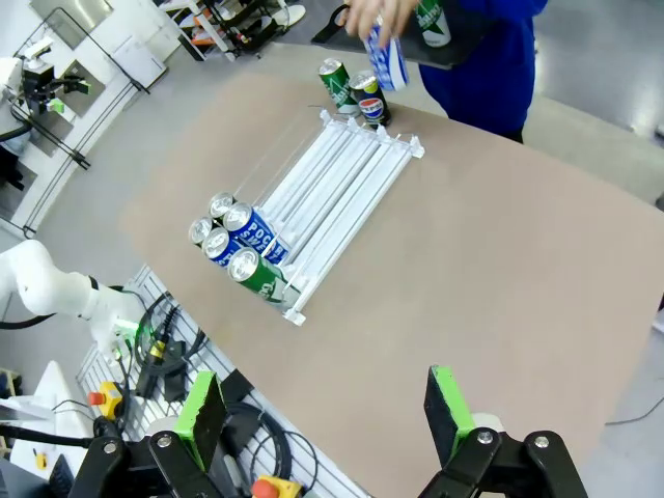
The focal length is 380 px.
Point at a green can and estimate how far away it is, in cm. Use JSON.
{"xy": [250, 269], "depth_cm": 50.8}
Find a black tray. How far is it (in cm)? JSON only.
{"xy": [469, 26], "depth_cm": 57.7}
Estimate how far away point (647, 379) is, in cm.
98.3
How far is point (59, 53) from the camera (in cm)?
280.2
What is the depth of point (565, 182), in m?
0.52
